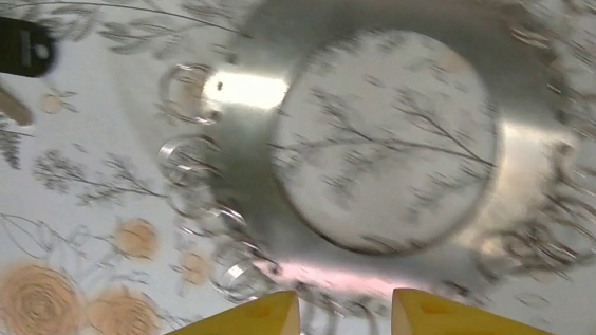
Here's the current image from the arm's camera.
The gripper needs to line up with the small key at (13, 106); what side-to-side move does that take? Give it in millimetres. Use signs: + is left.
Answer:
137
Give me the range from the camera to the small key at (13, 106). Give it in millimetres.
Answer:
169
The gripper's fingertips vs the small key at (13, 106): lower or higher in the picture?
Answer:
lower
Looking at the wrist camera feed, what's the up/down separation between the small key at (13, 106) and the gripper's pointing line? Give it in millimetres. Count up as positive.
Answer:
18
